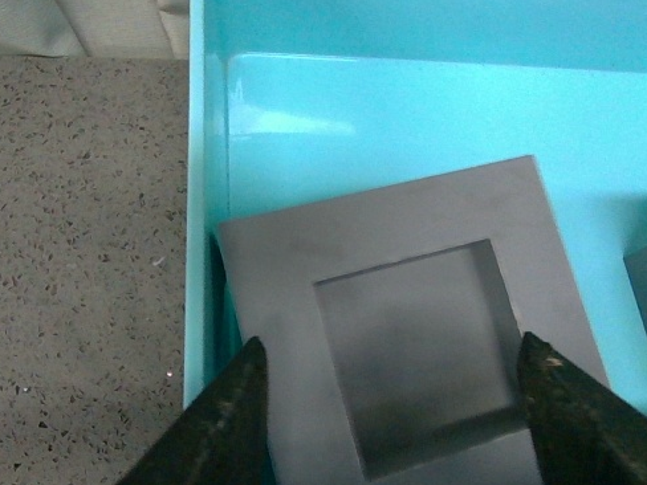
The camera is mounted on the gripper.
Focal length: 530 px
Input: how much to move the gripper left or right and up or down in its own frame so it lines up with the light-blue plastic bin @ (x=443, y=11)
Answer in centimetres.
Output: right: 4.2; up: 4.3
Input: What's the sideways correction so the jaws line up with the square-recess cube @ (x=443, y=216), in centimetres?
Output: right: 2.2
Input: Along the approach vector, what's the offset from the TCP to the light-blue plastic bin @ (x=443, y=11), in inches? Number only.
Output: 7.8
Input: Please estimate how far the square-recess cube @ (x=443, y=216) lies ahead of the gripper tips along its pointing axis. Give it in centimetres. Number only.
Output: 6.3
